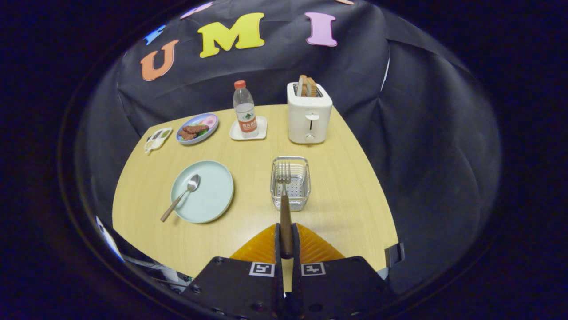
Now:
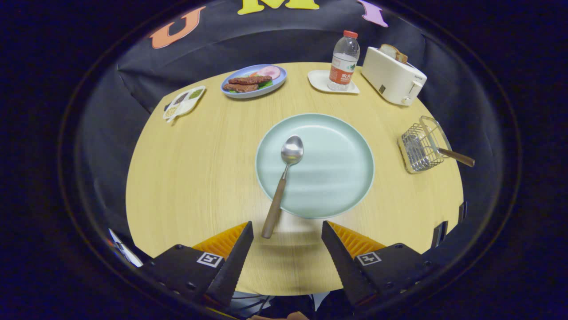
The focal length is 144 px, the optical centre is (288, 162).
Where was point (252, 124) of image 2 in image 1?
[183, 164]
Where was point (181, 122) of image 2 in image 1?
[153, 154]
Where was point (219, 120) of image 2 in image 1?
[170, 159]
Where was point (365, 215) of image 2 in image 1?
[224, 233]
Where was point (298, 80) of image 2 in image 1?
[225, 129]
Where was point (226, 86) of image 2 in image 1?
[180, 132]
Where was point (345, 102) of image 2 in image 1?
[246, 147]
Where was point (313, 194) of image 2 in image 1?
[194, 210]
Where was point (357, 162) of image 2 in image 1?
[226, 195]
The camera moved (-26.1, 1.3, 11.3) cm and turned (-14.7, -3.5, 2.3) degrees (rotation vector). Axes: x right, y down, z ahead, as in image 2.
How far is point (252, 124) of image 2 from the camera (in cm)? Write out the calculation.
Same point in image 1: (183, 164)
Lens distortion: too large to triangulate
Depth by eye ≈ 29.6 cm
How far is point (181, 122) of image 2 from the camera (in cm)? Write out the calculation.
Same point in image 1: (153, 154)
Lens distortion: too large to triangulate
Depth by eye ≈ 31.7 cm
